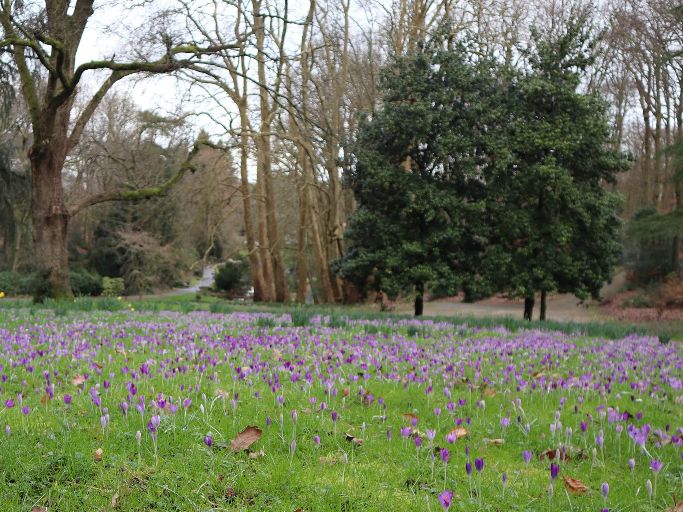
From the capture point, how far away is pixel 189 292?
4456 centimetres

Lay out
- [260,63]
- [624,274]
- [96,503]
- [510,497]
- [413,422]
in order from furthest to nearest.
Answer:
[624,274], [260,63], [413,422], [510,497], [96,503]

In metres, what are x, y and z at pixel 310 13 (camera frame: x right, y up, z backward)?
(-1.28, 9.73, -25.14)

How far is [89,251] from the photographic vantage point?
37235 millimetres

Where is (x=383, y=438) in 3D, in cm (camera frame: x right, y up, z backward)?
(21, -97, -345)

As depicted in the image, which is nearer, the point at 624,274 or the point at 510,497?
the point at 510,497

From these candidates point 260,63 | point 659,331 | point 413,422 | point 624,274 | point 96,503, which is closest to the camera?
point 96,503

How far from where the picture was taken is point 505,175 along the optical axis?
812 inches

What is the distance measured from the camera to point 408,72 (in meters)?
21.1

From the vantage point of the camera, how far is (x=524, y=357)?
23.5ft

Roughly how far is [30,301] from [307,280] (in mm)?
18325

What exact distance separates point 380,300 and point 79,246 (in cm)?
2151

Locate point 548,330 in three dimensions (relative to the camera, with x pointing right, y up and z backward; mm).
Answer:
(3560, -1301, -11792)

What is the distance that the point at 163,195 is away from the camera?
20185 mm

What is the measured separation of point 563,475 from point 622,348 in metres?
6.40

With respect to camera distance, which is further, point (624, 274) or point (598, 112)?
point (624, 274)

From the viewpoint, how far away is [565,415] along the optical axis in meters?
4.36

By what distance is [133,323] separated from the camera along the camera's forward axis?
817 cm

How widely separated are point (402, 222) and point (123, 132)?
21.4 meters

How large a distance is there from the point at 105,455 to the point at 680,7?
18.3 metres

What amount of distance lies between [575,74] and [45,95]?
15816mm

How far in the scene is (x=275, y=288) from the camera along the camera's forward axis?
29095 millimetres

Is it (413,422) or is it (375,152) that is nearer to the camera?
(413,422)
